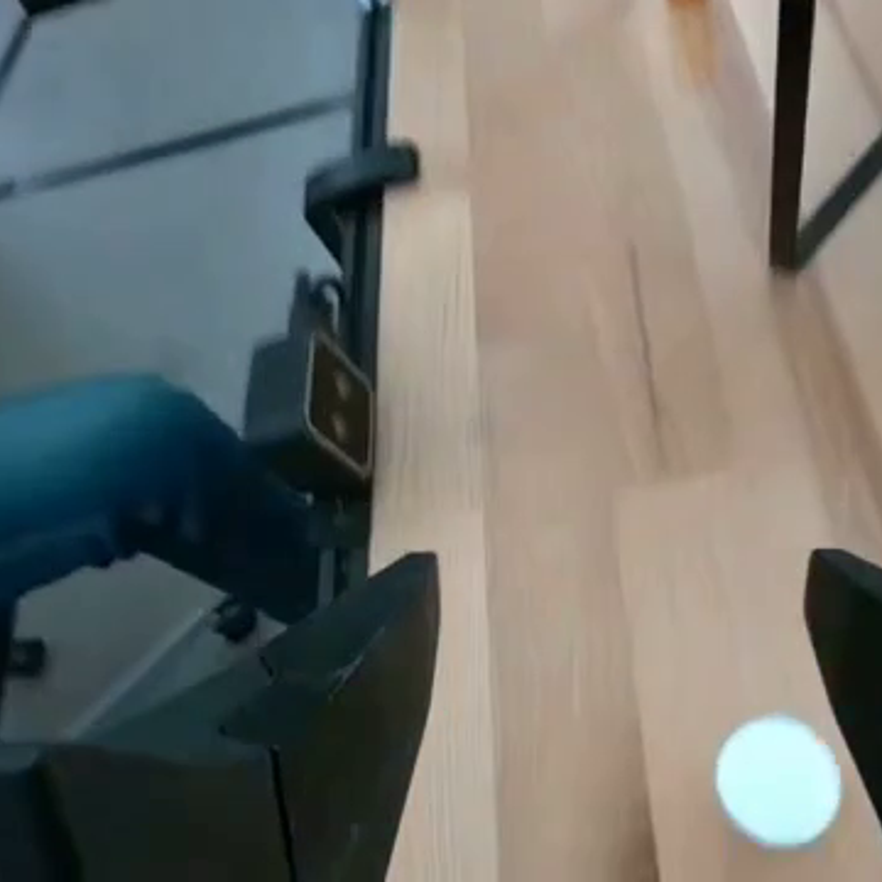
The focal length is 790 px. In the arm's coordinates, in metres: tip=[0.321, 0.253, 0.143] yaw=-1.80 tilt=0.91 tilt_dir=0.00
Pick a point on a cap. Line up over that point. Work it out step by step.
Cap: at (780, 782)
Spot straight below the gripper: (720, 745)
Gap right in the picture ≈ 0.016 m
Gap up in the picture ≈ -0.017 m
Picture right, in the arm's axes = (cos(yaw), sin(yaw)) = (cos(-1.80), sin(-1.80)) = (-0.227, -0.974)
Picture up, in the arm's axes = (-sin(yaw), cos(yaw)) = (0.974, -0.227)
Move = gap right × picture right + gap up × picture up = 0.016 × (-0.227, -0.974) + (-0.017) × (0.974, -0.227) = (-0.020, -0.012) m
New position = tip + move = (0.321, 0.253) + (-0.020, -0.012) = (0.301, 0.241) m
Length of the move = √((-0.020)² + (-0.012)²) = 0.023 m
Lined up already (within 0.02 m)? 0.023 ≥ 0.02, so no
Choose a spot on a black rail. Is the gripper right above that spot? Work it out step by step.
Black rail: at (363, 265)
Spot straight below the gripper: (720, 745)
Gap right in the picture ≈ -0.139 m
Gap up in the picture ≈ 0.214 m
Picture right, in the arm's axes = (cos(yaw), sin(yaw)) = (cos(-1.80), sin(-1.80)) = (-0.227, -0.974)
Picture up, in the arm's axes = (-sin(yaw), cos(yaw)) = (0.974, -0.227)
Move = gap right × picture right + gap up × picture up = -0.139 × (-0.227, -0.974) + 0.214 × (0.974, -0.227) = (0.240, 0.087) m
New position = tip + move = (0.321, 0.253) + (0.240, 0.087) = (0.561, 0.340) m
Length of the move = √(0.240² + 0.087²) = 0.255 m
Lined up (within 0.02 m)? 0.255 ≥ 0.02, so no
